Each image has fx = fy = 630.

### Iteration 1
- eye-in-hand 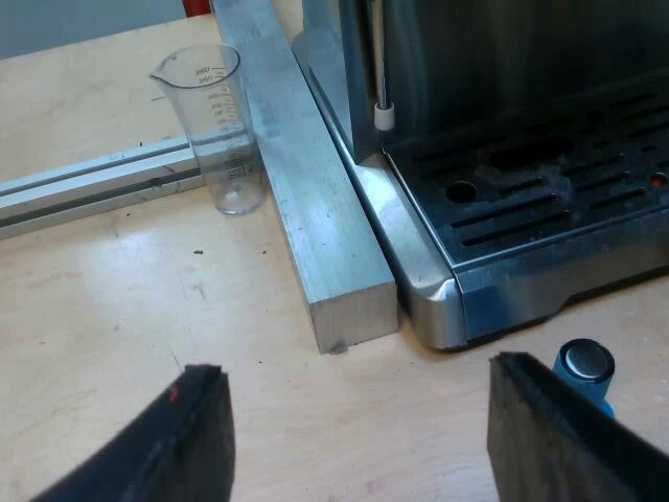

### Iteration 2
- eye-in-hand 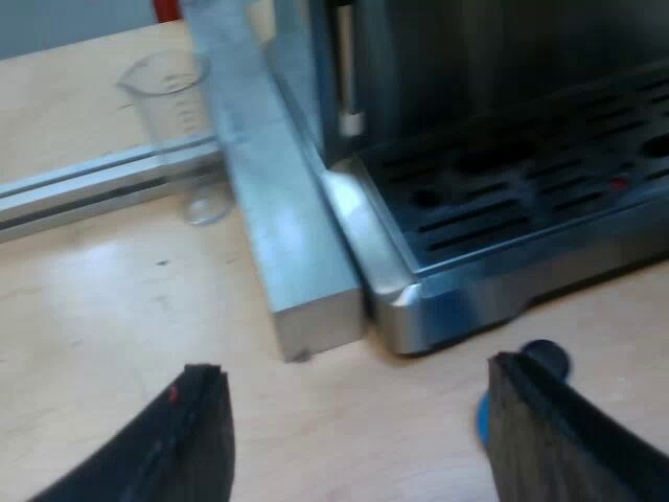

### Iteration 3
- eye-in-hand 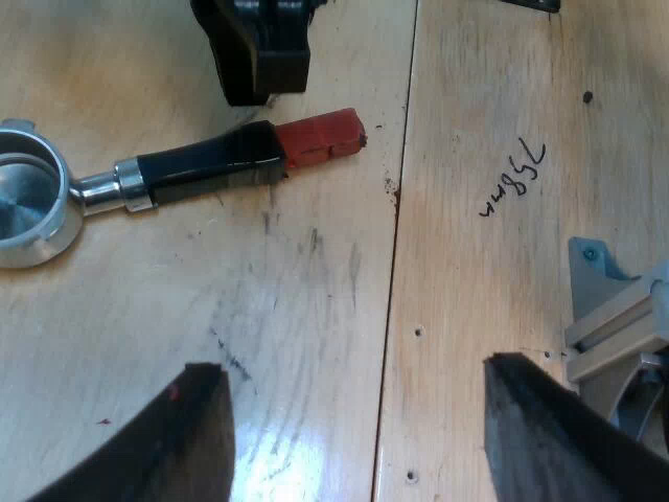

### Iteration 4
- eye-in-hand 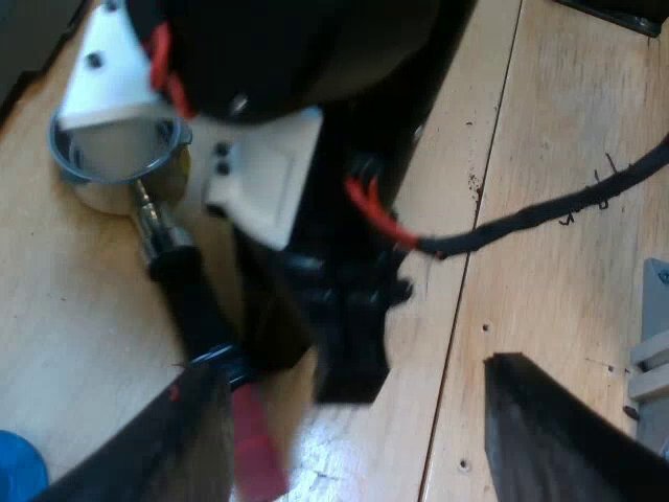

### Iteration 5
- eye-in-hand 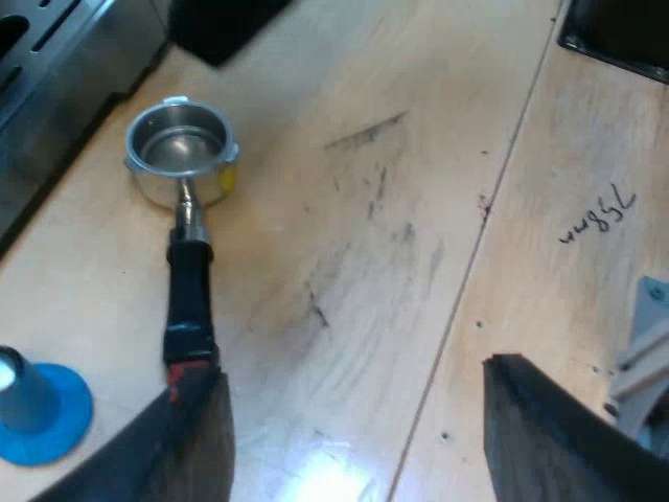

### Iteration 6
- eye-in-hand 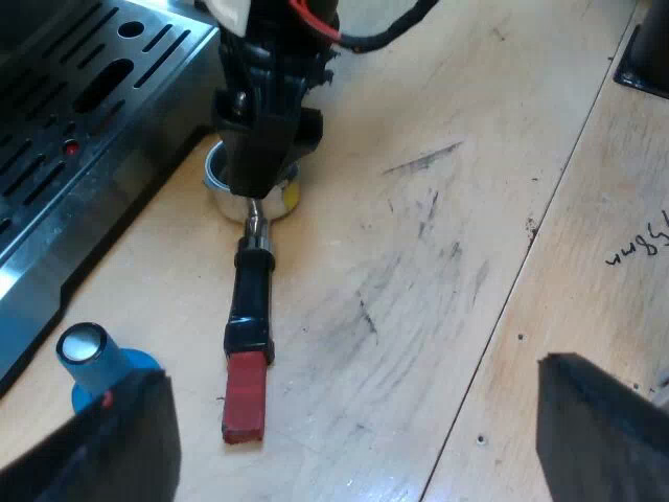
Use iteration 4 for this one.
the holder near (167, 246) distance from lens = 0.287 metres
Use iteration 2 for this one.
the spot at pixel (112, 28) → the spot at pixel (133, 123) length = 0.260 metres
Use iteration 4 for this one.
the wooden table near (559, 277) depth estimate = 0.349 metres
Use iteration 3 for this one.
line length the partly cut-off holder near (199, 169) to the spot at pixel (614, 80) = 0.284 metres
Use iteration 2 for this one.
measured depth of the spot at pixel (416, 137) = 0.427 metres
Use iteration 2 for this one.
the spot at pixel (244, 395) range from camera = 0.371 metres
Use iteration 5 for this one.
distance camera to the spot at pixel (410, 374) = 0.349 metres
